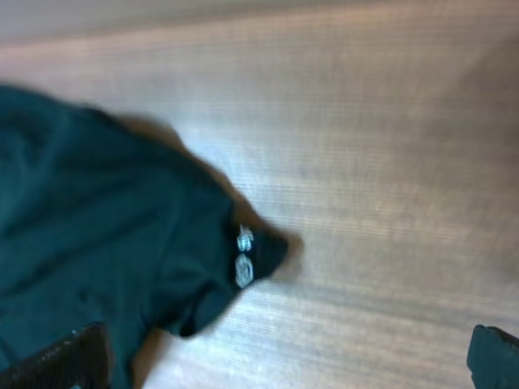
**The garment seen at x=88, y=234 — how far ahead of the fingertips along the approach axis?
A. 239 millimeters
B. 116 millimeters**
A

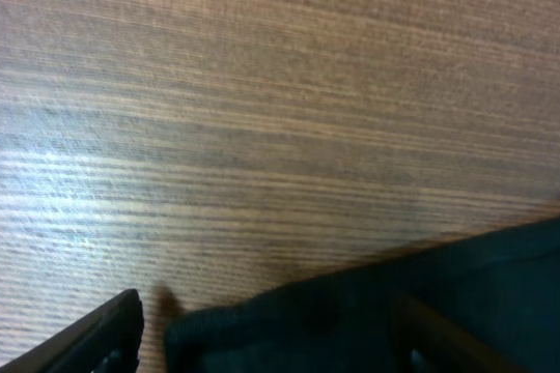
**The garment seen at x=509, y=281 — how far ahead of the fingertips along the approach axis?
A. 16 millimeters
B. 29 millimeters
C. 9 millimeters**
B

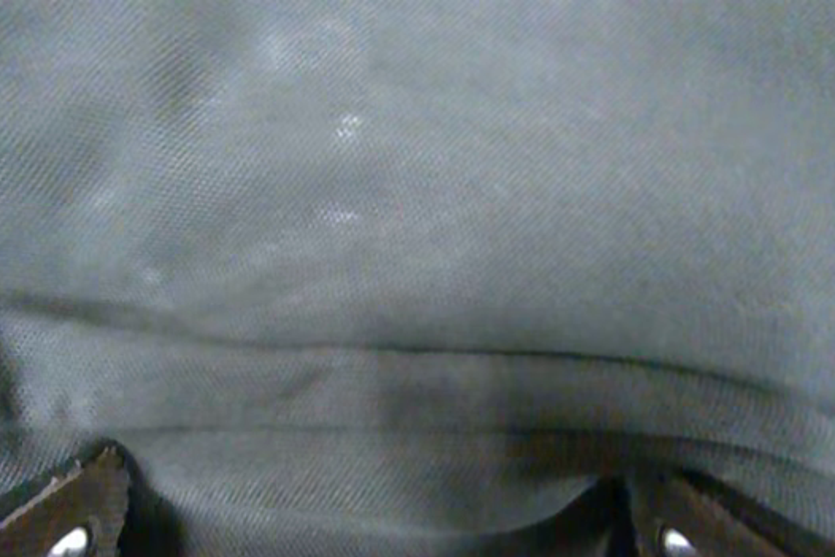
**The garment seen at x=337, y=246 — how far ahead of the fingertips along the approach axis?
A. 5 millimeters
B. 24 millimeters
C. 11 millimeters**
B

